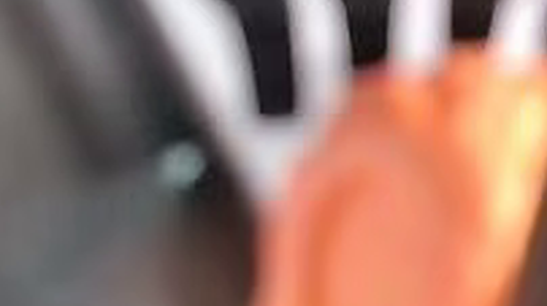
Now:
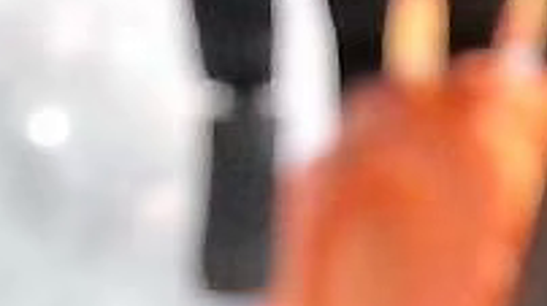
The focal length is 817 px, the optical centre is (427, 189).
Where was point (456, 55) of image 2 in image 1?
moved
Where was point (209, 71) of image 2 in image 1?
moved
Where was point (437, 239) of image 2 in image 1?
moved
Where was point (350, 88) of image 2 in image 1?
moved
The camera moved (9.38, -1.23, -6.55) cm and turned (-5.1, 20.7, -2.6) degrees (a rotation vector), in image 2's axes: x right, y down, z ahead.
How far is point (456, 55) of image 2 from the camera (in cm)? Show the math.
Same point in image 1: it moved, so can't triangulate
Depth by eye ~ 14.4 cm
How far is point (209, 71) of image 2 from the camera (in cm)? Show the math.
Same point in image 1: it moved, so can't triangulate
Depth by eye ~ 13.4 cm
